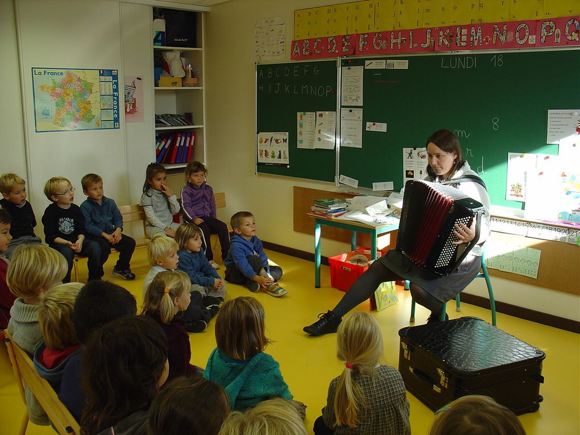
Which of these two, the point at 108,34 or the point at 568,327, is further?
the point at 108,34

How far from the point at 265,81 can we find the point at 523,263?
9.59 ft

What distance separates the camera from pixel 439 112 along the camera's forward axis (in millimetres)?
4117

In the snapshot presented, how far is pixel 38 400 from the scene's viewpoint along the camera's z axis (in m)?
2.11

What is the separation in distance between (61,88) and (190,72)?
1508 mm

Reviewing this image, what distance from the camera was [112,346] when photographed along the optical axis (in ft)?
5.06

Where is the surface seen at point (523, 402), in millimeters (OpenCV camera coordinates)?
(1137, 898, 2703)

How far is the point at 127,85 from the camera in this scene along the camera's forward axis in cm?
545

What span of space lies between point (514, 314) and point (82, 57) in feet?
14.0

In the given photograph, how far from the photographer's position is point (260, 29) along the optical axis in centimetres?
535

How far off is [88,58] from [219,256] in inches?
87.2

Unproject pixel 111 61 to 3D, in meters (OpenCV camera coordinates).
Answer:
(-1.70, -1.49, 5.30)

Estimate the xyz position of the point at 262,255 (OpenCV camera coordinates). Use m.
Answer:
(-0.22, 0.31, 4.62)

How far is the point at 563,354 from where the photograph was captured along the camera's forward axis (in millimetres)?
3369

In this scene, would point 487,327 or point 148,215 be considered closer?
point 487,327

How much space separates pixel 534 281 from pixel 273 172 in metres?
2.64

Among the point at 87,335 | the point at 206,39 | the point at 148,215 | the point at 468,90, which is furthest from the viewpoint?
the point at 206,39

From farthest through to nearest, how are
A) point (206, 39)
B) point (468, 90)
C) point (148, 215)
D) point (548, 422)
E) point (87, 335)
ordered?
point (206, 39)
point (148, 215)
point (468, 90)
point (548, 422)
point (87, 335)

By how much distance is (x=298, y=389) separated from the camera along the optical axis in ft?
9.75

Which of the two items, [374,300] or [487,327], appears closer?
[487,327]

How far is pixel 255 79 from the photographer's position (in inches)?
217

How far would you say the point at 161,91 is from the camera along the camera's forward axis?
6230 mm

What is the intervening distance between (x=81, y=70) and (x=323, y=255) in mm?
2805
